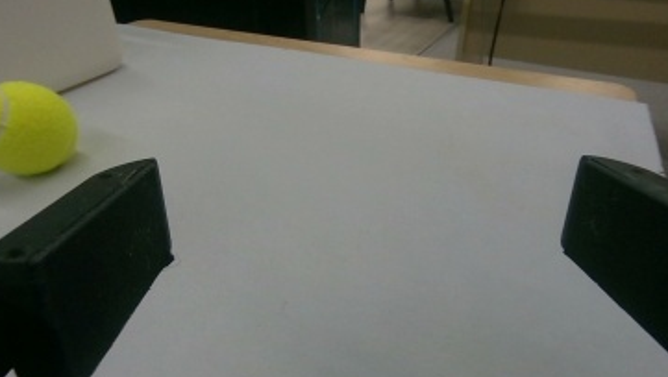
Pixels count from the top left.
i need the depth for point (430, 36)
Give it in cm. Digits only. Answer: 275.6
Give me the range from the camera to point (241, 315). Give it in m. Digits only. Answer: 0.194
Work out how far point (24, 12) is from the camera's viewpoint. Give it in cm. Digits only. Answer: 36.5
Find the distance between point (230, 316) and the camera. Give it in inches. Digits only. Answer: 7.6
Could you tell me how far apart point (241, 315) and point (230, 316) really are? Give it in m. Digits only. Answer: 0.005
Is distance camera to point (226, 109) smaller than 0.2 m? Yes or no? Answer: no
